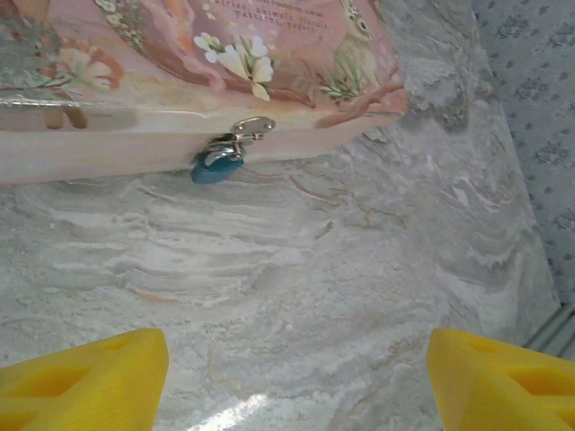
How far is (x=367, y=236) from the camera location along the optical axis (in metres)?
0.30

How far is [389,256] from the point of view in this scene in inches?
12.49

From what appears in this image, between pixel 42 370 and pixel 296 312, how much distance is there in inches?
7.26

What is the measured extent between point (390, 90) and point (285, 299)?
5.94 inches

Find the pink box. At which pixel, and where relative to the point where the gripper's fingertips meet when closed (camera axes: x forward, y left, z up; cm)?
[180, 54], offset (3.9, 4.4, 9.6)

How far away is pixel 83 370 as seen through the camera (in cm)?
7.0

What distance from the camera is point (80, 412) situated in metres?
0.06

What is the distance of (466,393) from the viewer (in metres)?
0.07

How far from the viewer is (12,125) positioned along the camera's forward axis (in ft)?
0.34

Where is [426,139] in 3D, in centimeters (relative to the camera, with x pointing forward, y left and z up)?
(40.2, -15.4, 8.7)

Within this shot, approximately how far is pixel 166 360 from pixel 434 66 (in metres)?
0.48

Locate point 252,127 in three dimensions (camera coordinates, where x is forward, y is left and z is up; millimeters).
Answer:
(157, 18, 39)

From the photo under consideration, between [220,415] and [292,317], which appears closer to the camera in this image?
[220,415]

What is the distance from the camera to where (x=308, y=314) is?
24.9 cm

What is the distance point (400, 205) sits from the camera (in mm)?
344

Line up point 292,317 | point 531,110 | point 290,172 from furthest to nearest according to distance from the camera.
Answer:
point 531,110 > point 290,172 > point 292,317

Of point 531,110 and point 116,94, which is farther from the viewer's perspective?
point 531,110

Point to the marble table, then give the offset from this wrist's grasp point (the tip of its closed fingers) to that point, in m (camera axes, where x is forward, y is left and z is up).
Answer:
(296, 269), offset (0.157, -0.002, -0.003)

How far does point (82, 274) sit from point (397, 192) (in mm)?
276
